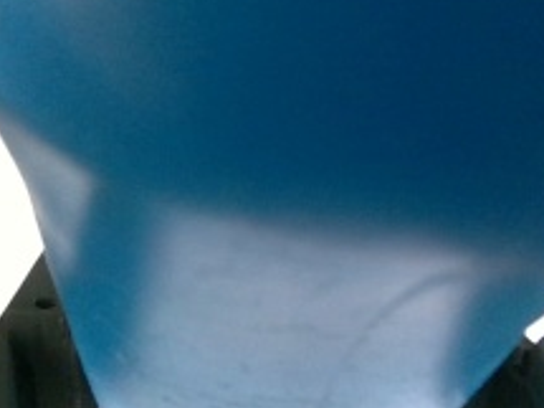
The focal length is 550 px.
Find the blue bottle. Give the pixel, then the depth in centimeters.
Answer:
[309, 211], 4.1 centimeters

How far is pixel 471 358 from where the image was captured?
6.2 centimetres

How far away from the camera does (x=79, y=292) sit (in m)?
0.058

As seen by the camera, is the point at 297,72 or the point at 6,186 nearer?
the point at 297,72

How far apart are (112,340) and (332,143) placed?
0.038m

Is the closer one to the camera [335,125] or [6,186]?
[335,125]

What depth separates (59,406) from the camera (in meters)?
0.074

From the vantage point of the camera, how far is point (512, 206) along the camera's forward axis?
0.135ft

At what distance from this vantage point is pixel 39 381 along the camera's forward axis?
0.240 feet

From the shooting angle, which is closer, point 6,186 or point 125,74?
point 125,74

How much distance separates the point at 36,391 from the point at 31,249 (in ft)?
0.890

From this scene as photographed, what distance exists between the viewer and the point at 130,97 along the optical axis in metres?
0.037

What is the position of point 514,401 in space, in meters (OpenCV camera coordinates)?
(0.032, 0.026, 0.077)

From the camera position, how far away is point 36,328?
2.93 inches

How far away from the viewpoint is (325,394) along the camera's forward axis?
0.206 feet

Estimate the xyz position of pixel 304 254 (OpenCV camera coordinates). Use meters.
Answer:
(0.002, 0.004, 0.043)
